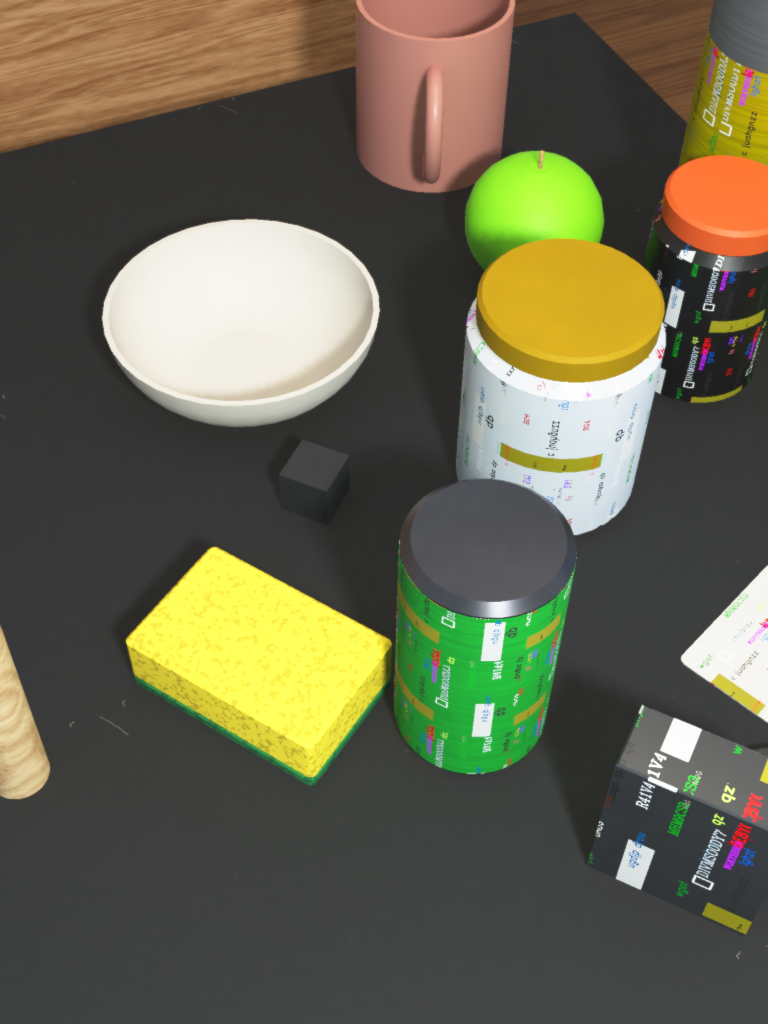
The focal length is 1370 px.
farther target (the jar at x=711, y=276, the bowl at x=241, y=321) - the bowl
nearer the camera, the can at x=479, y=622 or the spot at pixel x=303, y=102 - the can at x=479, y=622
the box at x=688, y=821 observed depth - 0.494 metres
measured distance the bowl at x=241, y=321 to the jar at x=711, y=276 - 0.255 metres
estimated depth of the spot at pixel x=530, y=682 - 0.531 metres
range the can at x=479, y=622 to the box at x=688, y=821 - 0.105 metres
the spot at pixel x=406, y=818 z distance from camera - 0.567 metres
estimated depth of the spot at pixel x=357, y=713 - 0.583 metres
